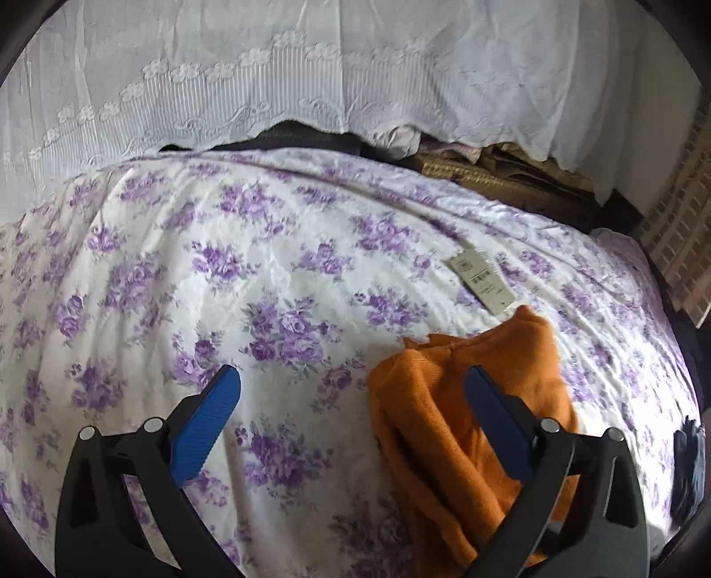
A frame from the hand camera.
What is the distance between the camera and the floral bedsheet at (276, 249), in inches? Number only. 10.3
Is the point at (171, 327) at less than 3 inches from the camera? No.
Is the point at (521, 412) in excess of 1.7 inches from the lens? Yes.
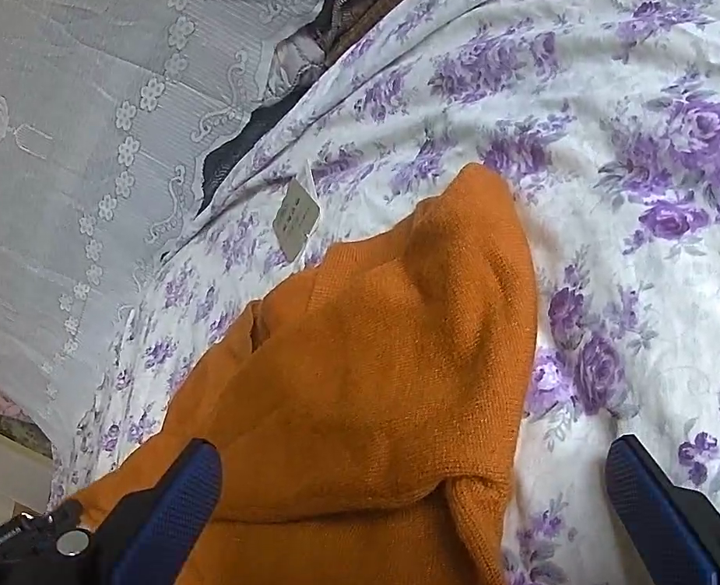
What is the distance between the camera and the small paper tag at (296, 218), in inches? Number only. 15.1
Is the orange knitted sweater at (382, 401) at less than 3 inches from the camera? No.
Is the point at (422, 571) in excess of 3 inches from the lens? Yes.
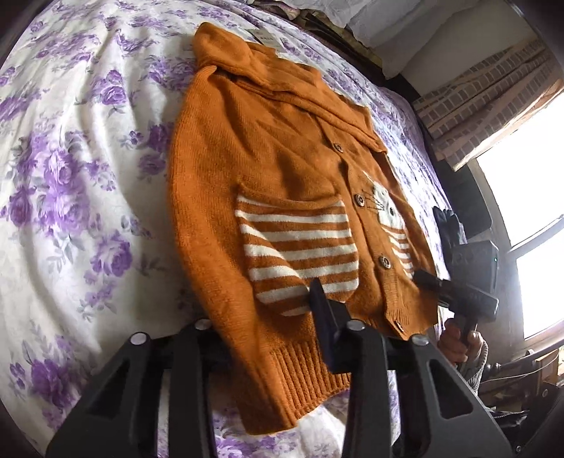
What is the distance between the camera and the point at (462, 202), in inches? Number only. 29.1
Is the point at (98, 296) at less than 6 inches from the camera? Yes.
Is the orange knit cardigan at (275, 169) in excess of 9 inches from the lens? No.
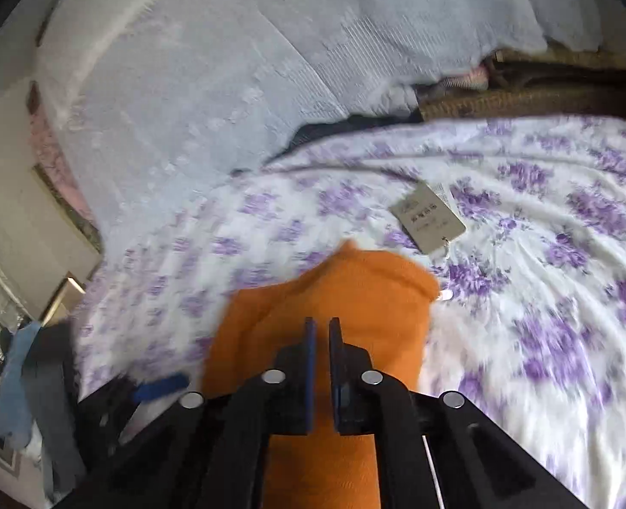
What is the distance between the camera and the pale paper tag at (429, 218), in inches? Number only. 9.6
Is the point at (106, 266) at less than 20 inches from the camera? No.
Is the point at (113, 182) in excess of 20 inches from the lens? Yes.
